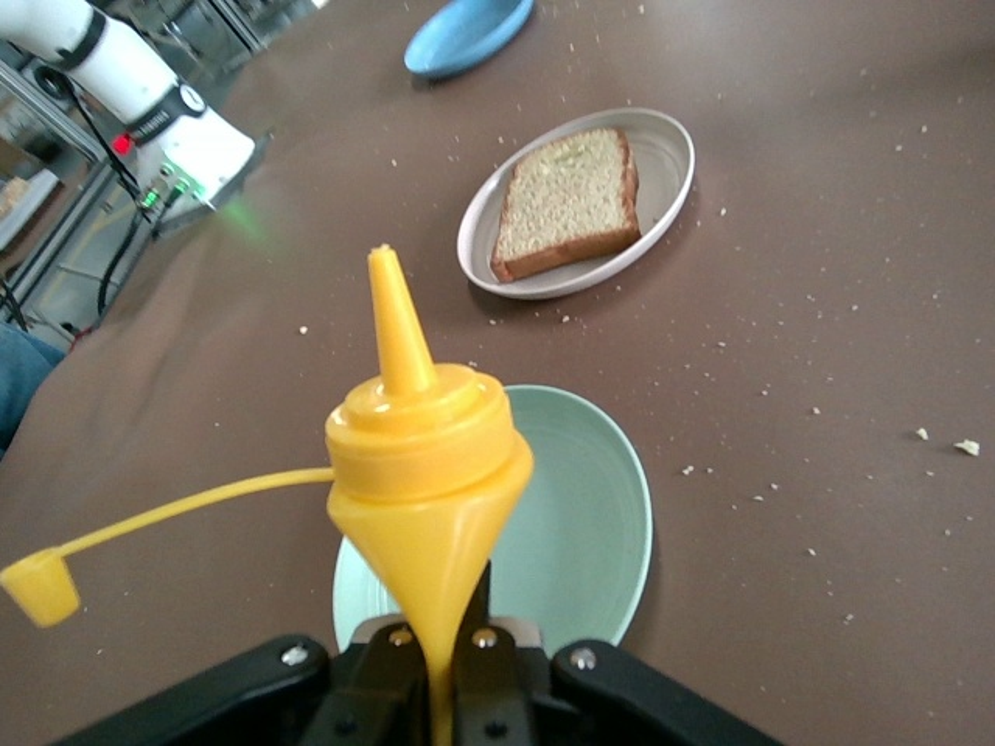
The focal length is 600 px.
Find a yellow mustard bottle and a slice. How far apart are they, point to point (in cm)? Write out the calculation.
Yellow mustard bottle: at (429, 454), depth ≈ 11.6 cm
Slice: at (568, 210), depth ≈ 45.8 cm
Offset across the image ≈ 15.5 cm
Depth offset = 45.8 - 11.6 = 34.2 cm
Straight-line distance = √(offset across the image² + depth offset²) = √(15.5² + 34.2²) = 37.5 cm
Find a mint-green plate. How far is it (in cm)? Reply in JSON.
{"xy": [571, 555], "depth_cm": 32.2}
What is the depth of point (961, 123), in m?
0.362
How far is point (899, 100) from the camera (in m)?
0.396
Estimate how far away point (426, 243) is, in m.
0.582
